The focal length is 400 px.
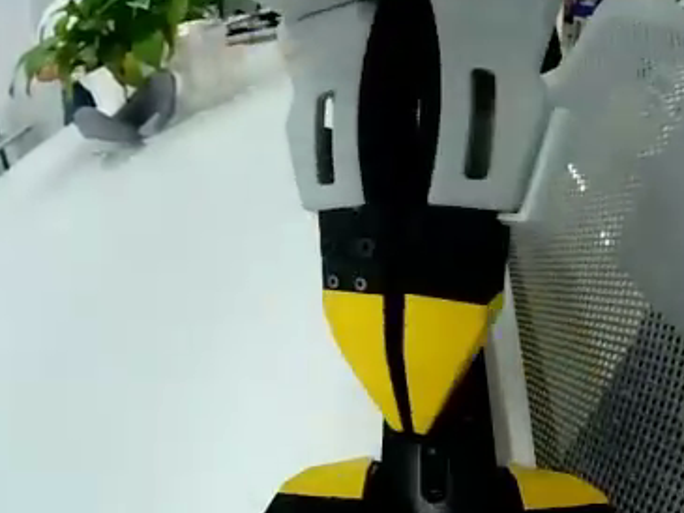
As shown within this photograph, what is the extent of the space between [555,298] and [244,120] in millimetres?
429

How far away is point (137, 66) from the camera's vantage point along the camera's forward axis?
50.5 centimetres

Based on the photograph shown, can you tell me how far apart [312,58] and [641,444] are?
0.576ft

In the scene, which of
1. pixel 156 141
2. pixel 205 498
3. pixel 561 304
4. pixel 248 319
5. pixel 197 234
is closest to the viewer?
pixel 205 498

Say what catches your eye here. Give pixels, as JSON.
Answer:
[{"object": "bare white counter", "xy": [109, 347]}, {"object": "potted plant", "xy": [118, 19]}]

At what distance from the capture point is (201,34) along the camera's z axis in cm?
50.8

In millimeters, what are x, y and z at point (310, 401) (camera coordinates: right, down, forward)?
(-15, 58, 154)

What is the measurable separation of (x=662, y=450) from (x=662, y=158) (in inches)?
5.14

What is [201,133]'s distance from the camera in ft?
1.555

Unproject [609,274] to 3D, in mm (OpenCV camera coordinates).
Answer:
(121, 8, 151)

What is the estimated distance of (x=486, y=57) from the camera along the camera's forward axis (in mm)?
74

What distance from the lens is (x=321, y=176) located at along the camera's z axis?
10.6cm

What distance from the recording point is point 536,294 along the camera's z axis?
7.30 inches

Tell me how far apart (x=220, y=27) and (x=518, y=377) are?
24.59 inches

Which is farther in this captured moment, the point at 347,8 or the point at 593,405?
the point at 593,405

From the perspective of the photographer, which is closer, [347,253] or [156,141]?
[347,253]

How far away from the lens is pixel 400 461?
0.333ft

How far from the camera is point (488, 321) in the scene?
0.293 ft
